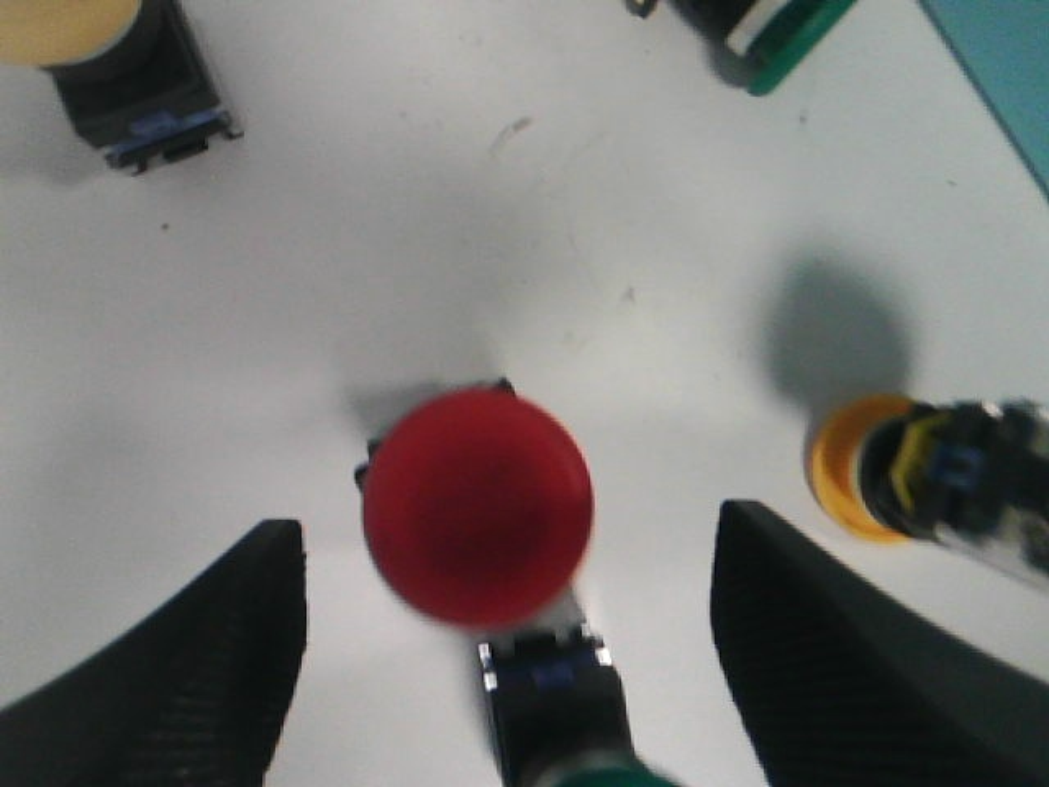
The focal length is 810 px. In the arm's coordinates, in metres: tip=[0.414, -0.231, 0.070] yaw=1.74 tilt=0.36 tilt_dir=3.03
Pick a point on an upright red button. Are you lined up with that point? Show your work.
Upright red button: pixel (476, 505)
Going straight down, the gripper lands at: (505, 554)
Error right in the picture ≈ -0.006 m
Error up in the picture ≈ 0.008 m
Picture right, in the arm's axes = (cos(yaw), sin(yaw)) = (cos(1.74), sin(1.74)) = (-0.168, 0.986)
Picture up, in the arm's axes = (-sin(yaw), cos(yaw)) = (-0.986, -0.168)
Move = error right × picture right + error up × picture up = -0.006 × (-0.168, 0.986) + 0.008 × (-0.986, -0.168) = (-0.007, -0.007) m
New position = tip + move = (0.414, -0.231) + (-0.007, -0.007) = (0.407, -0.238) m
Distance to move = √((-0.007)² + (-0.007)²) = 0.010 m
Lined up (within 0.02 m)? 0.010 < 0.02, so yes
